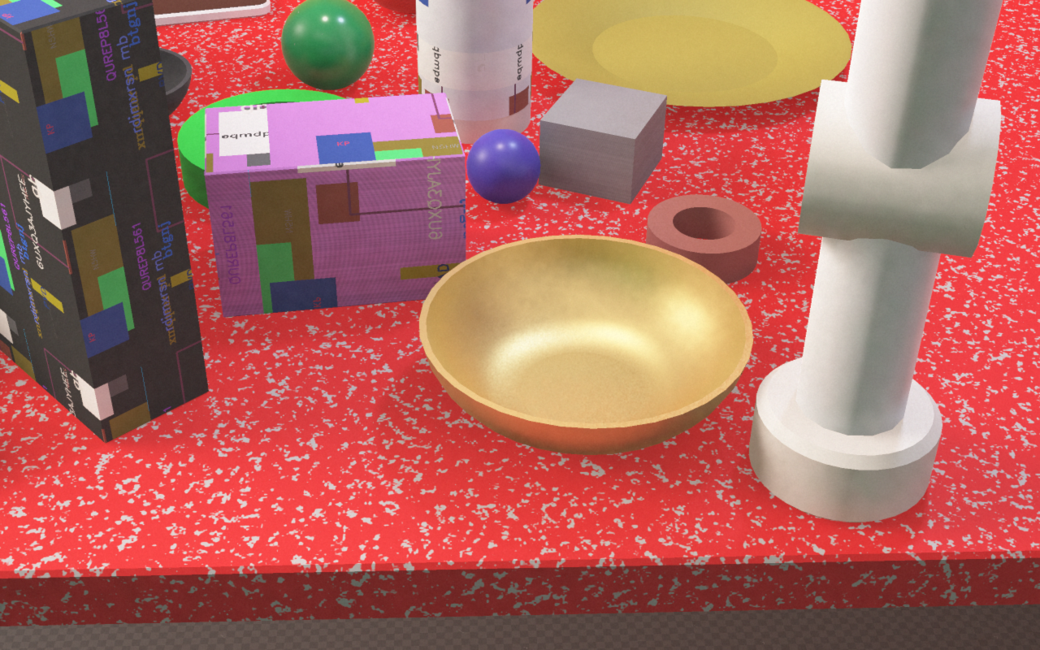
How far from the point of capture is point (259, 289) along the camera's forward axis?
65.3cm

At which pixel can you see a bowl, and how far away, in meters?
(585,342), 0.640 meters

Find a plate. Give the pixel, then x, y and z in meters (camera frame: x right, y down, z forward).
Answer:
(693, 47), at (0.114, -0.182, 0.911)

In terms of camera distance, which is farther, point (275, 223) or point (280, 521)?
point (275, 223)

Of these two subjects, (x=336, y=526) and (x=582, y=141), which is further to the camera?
(x=582, y=141)

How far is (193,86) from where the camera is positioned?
2.826ft

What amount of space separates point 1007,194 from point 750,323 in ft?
0.840

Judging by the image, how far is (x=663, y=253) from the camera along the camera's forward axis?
0.636 meters

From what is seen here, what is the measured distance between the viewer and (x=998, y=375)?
631 mm

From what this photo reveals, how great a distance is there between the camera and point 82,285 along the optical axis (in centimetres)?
53.9

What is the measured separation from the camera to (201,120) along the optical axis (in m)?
0.772

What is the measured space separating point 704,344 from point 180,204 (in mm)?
233

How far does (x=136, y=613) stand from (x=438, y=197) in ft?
0.752

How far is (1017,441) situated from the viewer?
59.3cm

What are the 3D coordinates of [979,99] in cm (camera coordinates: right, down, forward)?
(15.9, -7.8, 47.9)

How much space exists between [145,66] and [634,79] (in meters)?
0.417

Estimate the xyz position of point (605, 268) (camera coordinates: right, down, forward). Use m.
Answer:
(0.040, -0.026, 0.649)

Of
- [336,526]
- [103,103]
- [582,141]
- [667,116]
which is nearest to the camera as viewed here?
[103,103]

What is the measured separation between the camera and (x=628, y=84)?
85.5 cm
